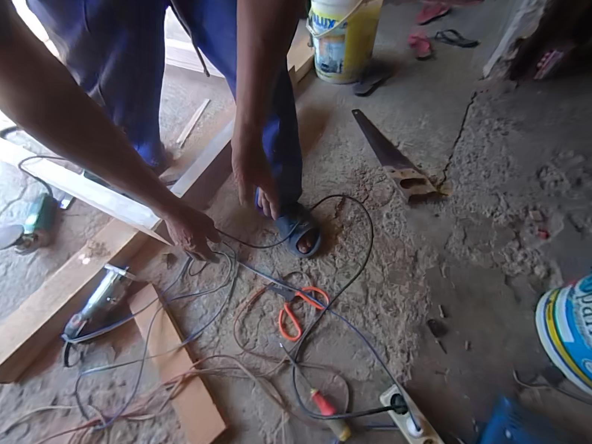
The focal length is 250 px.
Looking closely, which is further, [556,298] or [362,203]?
[362,203]

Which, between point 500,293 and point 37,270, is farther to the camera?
point 37,270

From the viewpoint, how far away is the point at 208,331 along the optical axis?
27.51 inches

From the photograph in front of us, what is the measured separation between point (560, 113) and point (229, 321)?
150.4cm

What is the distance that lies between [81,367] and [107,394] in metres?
0.107

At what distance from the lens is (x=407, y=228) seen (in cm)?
79.7

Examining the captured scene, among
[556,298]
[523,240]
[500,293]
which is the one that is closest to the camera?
[556,298]

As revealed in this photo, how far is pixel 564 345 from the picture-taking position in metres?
0.558

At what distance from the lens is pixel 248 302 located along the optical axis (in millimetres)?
726

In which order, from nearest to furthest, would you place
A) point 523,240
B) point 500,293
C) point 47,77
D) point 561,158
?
1. point 47,77
2. point 500,293
3. point 523,240
4. point 561,158

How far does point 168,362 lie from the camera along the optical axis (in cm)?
63.3

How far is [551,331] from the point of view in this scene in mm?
586

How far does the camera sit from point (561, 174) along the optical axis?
2.768 feet

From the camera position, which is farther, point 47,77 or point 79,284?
point 79,284

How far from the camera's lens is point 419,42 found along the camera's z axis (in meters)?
1.256

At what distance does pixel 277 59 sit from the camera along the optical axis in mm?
362

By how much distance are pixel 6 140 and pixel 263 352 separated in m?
1.492

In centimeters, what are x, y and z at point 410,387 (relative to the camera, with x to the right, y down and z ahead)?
(26.4, 38.2, 57.9)

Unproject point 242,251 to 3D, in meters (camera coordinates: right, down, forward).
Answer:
(-0.175, 0.097, 0.827)

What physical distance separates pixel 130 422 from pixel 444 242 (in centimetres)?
96.5

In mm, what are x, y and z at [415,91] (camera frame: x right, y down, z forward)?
(527, -573, 1103)

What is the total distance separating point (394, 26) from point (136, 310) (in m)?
1.849

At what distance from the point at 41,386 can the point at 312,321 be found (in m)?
0.724
